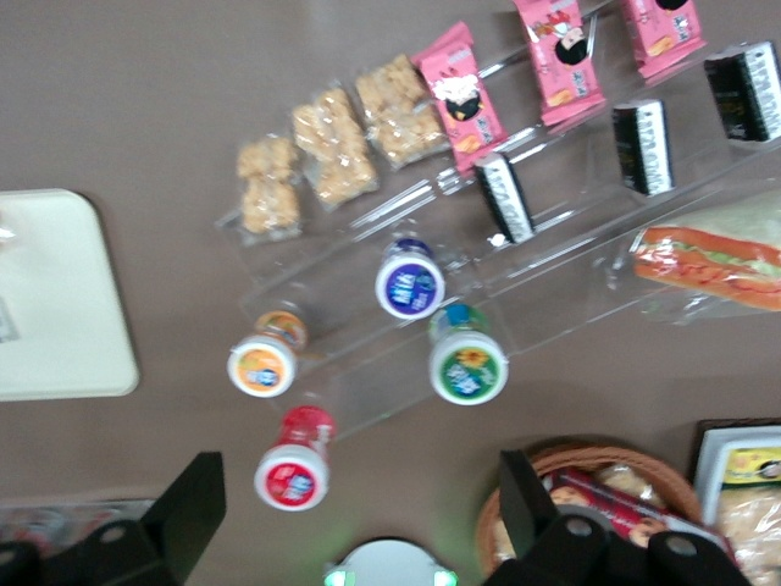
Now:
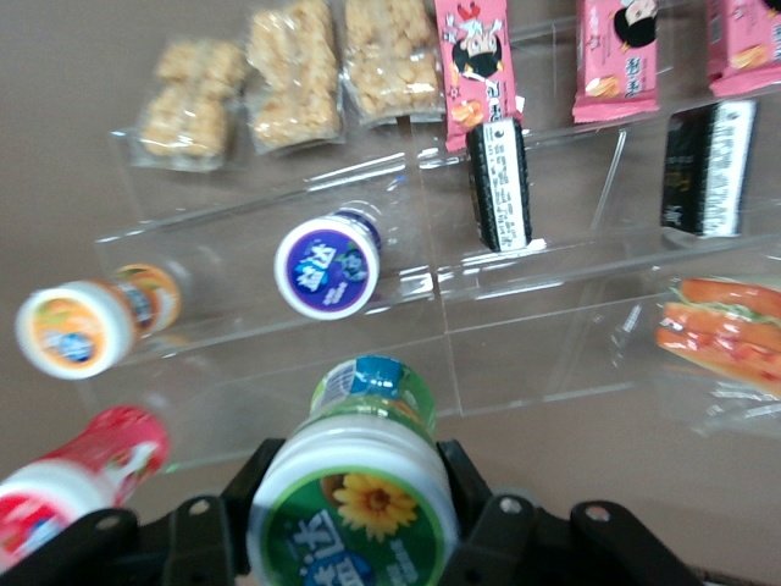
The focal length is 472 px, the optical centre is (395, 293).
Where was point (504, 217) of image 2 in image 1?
[512, 221]
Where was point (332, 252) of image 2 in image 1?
[413, 277]
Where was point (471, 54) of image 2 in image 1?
[459, 104]
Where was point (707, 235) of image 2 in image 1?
[652, 194]
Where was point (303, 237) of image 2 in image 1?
[391, 272]
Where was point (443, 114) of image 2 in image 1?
[449, 148]
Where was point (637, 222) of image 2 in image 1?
[614, 176]
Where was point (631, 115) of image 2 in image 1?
[586, 109]
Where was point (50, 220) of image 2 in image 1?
[186, 295]
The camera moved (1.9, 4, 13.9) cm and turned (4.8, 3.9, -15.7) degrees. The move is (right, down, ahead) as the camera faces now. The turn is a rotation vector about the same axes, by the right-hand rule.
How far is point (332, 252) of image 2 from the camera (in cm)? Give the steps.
Match in image 1: (413, 277)
Lens distortion: small
With the camera's turn undone = (413, 277) rotated by (-4.8, -3.9, 15.7) degrees = (380, 317)
Disparity in y = 317 - 252 = 65 px
Pixels from centre = 317 - 293 = 24 px
Depth = (focal length × move down - pixels from centre × move ahead) / disparity = (472 × 4 - 24 × 13.9) / 65 = (1888 - 333.6) / 65 = 1554.4 / 65 = 23.9 cm
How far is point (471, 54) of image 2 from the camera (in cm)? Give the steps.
Match in image 1: (459, 104)
Lens distortion: small
With the camera's turn undone = (459, 104) rotated by (-4.8, -3.9, 15.7) degrees = (467, 169)
Disparity in y = 169 - 54 = 115 px
Pixels from centre = 169 - 293 = -124 px
Depth = (focal length × move down - pixels from centre × move ahead) / disparity = (472 × 4 - (-124) × 13.9) / 115 = (1888 - (-1723.6)) / 115 = 3611.6 / 115 = 31.4 cm
